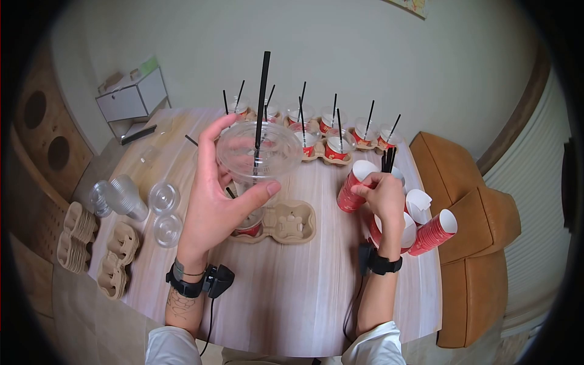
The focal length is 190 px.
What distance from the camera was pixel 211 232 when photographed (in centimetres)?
17.7

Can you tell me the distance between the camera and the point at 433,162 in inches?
52.38

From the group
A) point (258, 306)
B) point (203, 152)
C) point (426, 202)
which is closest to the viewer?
point (203, 152)

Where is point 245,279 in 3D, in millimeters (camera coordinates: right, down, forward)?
(-103, 213, 377)

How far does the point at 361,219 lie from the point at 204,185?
1.428 feet

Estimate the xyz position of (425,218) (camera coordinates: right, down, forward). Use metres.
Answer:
(0.454, 0.113, 0.507)

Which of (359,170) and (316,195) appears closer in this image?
(359,170)

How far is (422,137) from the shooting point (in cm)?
149.6

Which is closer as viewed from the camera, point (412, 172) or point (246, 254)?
point (246, 254)

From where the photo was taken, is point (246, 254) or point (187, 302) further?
point (246, 254)

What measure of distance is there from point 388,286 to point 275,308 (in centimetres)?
24.2

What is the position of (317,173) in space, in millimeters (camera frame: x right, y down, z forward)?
(79, -35, 565)

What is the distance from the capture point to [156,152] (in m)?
0.55

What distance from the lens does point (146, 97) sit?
117.0cm

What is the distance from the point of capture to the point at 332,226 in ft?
1.56

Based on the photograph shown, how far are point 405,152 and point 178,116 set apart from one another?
1000 millimetres

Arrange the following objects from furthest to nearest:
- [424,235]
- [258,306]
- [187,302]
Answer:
[424,235]
[258,306]
[187,302]

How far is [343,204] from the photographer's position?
482mm

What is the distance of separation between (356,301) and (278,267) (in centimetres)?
19.9

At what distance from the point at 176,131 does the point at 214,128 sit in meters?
0.59

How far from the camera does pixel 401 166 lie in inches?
25.15

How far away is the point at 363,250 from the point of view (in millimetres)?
358

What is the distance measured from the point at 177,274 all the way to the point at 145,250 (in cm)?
30.2
